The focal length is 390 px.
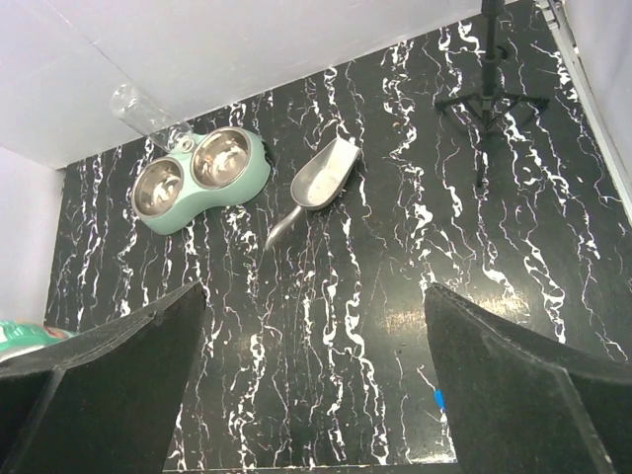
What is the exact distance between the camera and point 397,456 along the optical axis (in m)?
0.526

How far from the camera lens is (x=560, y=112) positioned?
582mm

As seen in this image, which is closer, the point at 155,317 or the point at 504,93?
the point at 155,317

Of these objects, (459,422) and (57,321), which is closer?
(459,422)

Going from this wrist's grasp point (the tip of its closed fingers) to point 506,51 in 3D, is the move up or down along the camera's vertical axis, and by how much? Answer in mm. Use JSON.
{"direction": "up", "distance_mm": 252}

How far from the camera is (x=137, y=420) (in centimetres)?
9.5

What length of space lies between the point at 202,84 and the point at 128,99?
0.200 metres

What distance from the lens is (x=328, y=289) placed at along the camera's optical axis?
0.634 m

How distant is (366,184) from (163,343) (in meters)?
0.583

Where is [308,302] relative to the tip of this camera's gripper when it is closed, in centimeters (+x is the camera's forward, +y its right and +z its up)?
(49.1, -1.2, -8.2)

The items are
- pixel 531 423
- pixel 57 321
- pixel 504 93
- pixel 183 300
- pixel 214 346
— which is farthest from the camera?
pixel 57 321

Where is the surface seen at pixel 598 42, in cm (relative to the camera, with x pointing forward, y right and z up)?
(54.6, 40.2, 28.2)

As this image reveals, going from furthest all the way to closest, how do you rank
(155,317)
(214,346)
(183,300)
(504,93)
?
(214,346) → (504,93) → (183,300) → (155,317)

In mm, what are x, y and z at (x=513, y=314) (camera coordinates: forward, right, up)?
(526, 270, -100)

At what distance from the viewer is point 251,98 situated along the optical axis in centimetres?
82.7

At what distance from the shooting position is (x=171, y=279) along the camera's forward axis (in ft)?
2.491

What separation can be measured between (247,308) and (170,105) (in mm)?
485

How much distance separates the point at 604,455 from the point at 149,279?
2.673ft

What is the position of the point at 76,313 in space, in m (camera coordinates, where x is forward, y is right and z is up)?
(0.826, -0.517, -0.156)

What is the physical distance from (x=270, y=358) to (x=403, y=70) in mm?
563

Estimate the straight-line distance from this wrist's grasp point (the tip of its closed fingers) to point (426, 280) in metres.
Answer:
0.466

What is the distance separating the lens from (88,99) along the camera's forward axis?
2.627 feet

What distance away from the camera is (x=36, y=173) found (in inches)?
38.09

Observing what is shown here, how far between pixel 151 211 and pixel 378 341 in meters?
0.520

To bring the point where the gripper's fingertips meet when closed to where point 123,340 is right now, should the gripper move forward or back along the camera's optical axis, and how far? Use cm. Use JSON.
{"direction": "back", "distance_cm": 5.9}

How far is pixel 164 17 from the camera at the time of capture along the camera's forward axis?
0.649 meters

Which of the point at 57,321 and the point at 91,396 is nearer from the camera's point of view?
the point at 91,396
